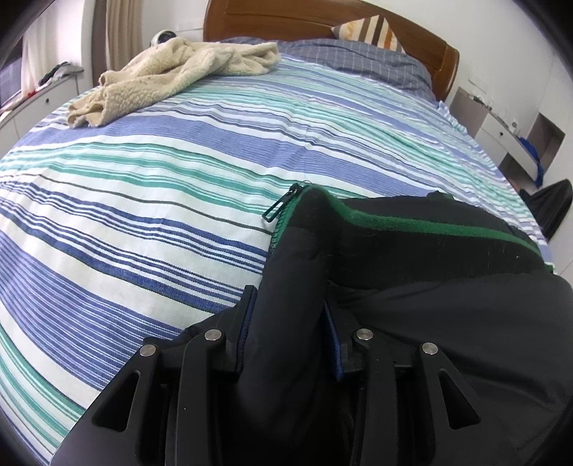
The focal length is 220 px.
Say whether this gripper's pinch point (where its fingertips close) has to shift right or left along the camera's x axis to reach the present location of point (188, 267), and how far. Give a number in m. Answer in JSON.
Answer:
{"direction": "left", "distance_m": 0.052}

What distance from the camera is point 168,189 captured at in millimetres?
139

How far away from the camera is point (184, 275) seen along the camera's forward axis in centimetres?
10.9

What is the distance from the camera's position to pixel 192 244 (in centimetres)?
12.1

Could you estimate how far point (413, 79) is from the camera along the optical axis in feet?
2.781

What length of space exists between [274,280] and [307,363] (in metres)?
0.036

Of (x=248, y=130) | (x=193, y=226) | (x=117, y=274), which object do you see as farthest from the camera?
(x=248, y=130)

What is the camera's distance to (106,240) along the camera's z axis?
0.349 feet

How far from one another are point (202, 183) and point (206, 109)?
15.8 centimetres

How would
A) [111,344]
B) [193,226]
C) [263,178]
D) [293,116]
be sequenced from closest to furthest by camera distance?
[111,344]
[193,226]
[263,178]
[293,116]

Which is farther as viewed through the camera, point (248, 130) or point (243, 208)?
point (248, 130)

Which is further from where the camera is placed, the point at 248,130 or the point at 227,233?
the point at 248,130

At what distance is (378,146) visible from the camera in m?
0.285

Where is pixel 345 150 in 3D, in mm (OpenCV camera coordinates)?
(71, -105, 243)

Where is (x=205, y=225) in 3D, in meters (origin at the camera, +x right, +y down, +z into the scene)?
(-0.050, -0.008, 0.131)

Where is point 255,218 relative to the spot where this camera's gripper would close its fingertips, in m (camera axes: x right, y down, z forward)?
(-0.020, -0.048, 0.016)

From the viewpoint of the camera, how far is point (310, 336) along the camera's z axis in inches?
3.10

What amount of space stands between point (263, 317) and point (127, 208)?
12.1 centimetres

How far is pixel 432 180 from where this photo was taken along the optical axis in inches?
10.94

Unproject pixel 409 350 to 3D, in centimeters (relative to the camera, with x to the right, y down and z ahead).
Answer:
(4.7, 4.3, 6.7)

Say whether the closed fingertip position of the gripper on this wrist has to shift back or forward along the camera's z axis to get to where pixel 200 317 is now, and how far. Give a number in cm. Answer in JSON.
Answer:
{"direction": "back", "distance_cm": 3.2}

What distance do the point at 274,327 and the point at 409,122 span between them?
0.626m

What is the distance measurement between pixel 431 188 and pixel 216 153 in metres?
0.285

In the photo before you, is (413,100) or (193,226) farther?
(413,100)

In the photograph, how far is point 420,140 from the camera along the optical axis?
0.385 meters

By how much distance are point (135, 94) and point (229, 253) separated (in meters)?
0.274

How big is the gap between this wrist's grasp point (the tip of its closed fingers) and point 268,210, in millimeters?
59
